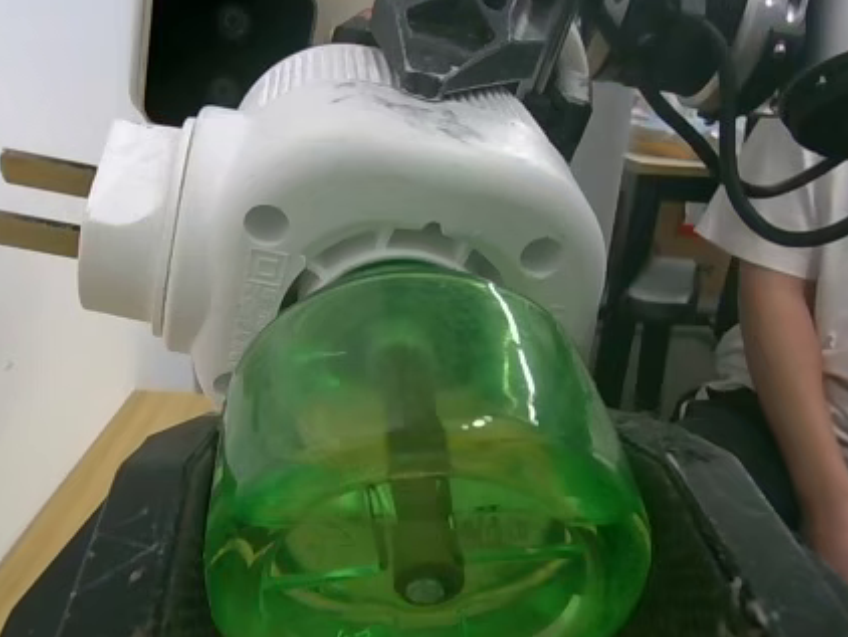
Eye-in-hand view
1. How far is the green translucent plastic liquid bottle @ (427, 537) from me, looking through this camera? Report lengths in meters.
0.07 m.
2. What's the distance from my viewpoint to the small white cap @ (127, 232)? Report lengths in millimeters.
103 mm.
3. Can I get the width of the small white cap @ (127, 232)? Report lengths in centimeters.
1 cm.
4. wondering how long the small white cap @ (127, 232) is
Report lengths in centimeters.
3 cm.
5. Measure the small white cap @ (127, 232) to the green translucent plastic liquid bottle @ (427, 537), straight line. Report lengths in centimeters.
6 cm.
